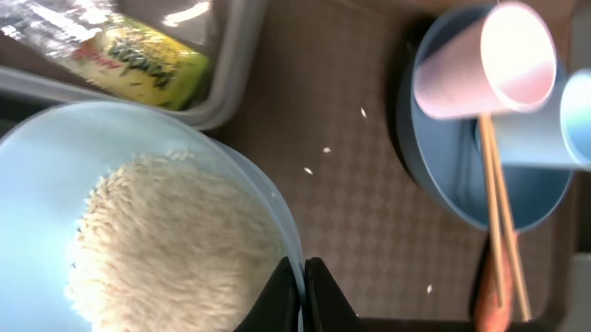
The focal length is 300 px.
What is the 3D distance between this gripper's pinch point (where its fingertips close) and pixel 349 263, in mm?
173

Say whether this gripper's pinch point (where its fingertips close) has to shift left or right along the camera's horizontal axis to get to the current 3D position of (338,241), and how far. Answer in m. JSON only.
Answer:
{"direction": "right", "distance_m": 0.035}

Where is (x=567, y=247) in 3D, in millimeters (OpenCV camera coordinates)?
(307, 93, 338)

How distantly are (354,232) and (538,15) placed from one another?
1.184ft

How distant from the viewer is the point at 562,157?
235 mm

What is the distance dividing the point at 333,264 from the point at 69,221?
0.615 ft

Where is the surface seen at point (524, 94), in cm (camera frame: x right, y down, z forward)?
(17.0, -5.4, 22.2)

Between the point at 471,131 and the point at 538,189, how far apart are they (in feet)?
0.272

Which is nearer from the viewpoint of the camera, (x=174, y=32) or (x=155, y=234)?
(x=155, y=234)

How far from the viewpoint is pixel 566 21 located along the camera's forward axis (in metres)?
0.380

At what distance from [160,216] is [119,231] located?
0.019 metres

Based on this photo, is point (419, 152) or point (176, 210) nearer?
point (176, 210)

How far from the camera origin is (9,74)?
0.182 m

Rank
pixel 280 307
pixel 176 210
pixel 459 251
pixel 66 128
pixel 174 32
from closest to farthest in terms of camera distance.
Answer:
pixel 280 307 → pixel 66 128 → pixel 176 210 → pixel 174 32 → pixel 459 251

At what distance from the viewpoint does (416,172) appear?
0.817 ft

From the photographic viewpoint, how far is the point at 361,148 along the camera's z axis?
265 millimetres

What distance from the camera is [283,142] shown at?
241 millimetres

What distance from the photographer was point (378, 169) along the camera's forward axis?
270 millimetres

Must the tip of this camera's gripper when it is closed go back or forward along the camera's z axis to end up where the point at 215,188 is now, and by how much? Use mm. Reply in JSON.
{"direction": "forward", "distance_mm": 27}

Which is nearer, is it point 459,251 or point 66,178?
point 66,178

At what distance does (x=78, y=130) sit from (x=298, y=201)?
16.3cm

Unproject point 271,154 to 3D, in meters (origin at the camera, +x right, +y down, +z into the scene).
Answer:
(-0.021, -0.009, 0.237)

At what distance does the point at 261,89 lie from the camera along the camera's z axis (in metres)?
0.238

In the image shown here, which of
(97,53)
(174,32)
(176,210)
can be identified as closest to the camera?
(176,210)

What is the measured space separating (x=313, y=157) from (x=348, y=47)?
105 millimetres

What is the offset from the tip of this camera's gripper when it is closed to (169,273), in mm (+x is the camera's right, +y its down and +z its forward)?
(-53, 12, 31)

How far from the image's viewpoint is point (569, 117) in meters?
0.263
